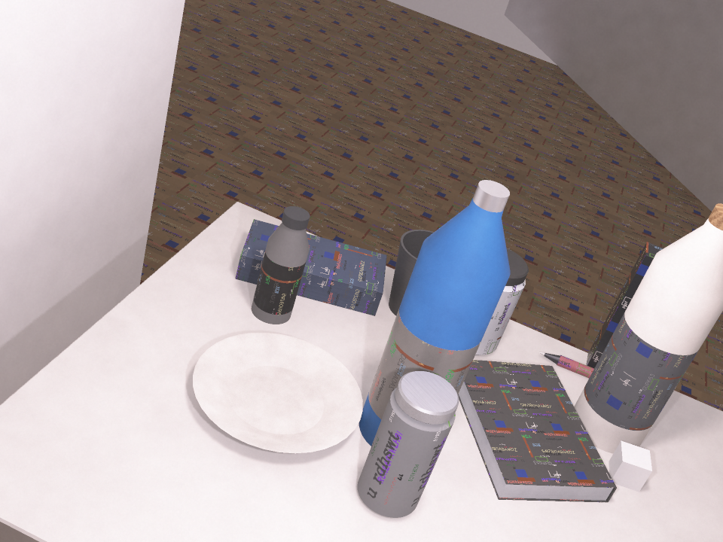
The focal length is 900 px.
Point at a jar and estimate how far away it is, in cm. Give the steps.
Location: (407, 443)
Endpoints: (376, 512), (437, 375)
Apparent span = √((437 - 376)² + (512 - 375)²) = 150 px
Real span ≈ 14.9 cm
Depth = focal length · real span / apparent span = 900 · 14.9 / 150 = 89.4 cm
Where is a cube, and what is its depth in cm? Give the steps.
Location: (630, 466)
Endpoints: (610, 459), (650, 473)
Apparent span = √((650 - 610)² + (473 - 459)²) = 42 px
Real span ≈ 4.6 cm
Depth = focal length · real span / apparent span = 900 · 4.6 / 42 = 98.6 cm
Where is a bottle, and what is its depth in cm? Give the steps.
Location: (446, 302)
Endpoints: (402, 302), (484, 332)
Apparent span = √((484 - 402)² + (332 - 302)²) = 87 px
Real span ≈ 8.5 cm
Depth = focal length · real span / apparent span = 900 · 8.5 / 87 = 87.9 cm
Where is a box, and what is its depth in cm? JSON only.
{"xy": [324, 270], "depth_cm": 112.8}
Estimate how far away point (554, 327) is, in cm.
300.9
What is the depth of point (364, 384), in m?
1.029
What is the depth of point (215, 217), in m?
3.007
